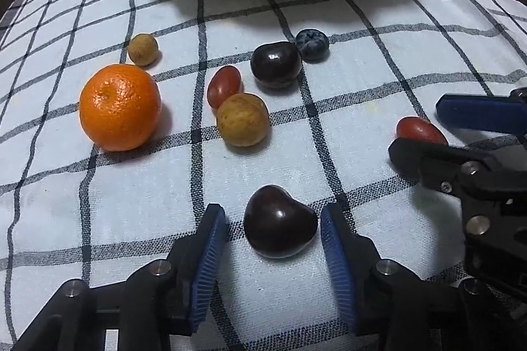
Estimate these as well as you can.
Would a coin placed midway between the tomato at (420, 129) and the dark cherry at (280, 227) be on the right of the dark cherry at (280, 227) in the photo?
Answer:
yes
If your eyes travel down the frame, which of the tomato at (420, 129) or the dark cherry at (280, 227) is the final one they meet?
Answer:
the dark cherry
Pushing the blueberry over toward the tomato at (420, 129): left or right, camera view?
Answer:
right
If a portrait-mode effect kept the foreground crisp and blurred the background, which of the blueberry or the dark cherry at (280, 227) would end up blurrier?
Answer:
the blueberry
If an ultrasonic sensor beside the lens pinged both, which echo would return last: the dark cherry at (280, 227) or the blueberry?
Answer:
the blueberry
